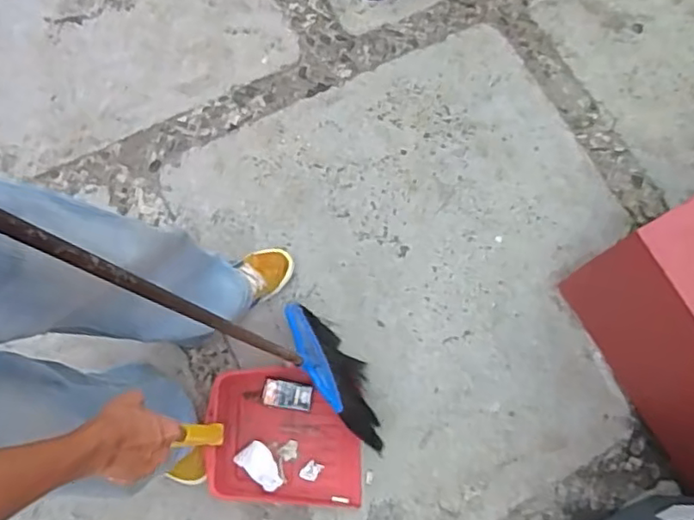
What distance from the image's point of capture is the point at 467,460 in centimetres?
121.0

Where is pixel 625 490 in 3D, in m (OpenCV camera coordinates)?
(0.556, 0.460, 1.201)

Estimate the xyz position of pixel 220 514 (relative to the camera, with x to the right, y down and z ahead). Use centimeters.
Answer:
(-24.0, 48.5, 117.7)

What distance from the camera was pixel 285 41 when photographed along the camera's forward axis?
4.840 feet

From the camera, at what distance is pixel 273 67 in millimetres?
1456

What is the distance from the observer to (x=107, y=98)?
143.7 centimetres

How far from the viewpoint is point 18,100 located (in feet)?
4.686

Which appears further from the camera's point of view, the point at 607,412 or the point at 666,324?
the point at 607,412

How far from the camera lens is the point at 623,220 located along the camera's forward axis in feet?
4.451

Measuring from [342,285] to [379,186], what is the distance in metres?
0.243

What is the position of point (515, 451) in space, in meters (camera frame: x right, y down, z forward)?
(0.339, 0.385, 1.218)

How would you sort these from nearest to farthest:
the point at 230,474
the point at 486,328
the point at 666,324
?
1. the point at 666,324
2. the point at 230,474
3. the point at 486,328

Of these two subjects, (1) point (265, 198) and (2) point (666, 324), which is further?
(1) point (265, 198)

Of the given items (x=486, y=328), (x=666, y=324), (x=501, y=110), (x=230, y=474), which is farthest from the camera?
(x=501, y=110)

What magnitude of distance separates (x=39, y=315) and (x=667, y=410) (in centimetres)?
108.4

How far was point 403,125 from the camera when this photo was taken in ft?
4.616

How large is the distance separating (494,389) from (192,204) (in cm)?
75.5

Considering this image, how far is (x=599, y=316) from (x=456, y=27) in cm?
78.4

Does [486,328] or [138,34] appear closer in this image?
[486,328]

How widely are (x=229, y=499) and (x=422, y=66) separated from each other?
1034 millimetres

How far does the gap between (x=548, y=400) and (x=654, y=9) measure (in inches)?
40.03

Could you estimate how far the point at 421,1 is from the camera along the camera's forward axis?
1.497 metres

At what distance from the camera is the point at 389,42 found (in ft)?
4.824
